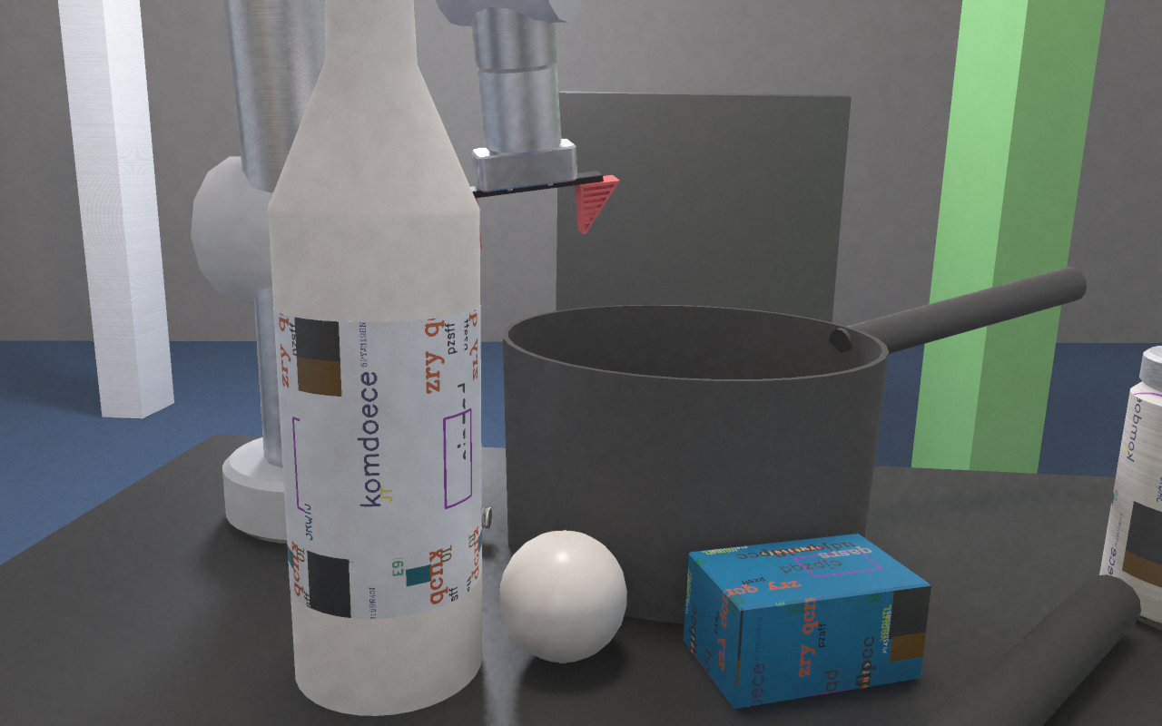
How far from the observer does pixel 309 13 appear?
1.411 feet

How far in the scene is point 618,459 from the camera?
15.38 inches

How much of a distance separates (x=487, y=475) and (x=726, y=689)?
0.273 metres

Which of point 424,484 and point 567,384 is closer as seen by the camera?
point 424,484

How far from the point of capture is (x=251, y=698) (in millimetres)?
340

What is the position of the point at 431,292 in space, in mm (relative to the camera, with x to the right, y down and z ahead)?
(-51, -24, 304)

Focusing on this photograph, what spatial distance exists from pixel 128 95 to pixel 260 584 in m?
2.645

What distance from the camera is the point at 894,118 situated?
12.995ft

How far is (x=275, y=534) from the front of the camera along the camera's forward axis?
471 millimetres

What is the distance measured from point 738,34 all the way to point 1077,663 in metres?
3.837

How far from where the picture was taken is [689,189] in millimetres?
2159

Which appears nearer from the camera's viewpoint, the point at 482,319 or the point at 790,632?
the point at 790,632

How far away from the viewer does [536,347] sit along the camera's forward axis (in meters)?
0.518

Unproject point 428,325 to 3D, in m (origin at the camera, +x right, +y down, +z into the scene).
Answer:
(-0.053, -0.013, 0.306)

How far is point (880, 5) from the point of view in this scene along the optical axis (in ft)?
12.614

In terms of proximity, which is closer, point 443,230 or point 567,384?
point 443,230

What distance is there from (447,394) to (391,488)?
0.038 metres
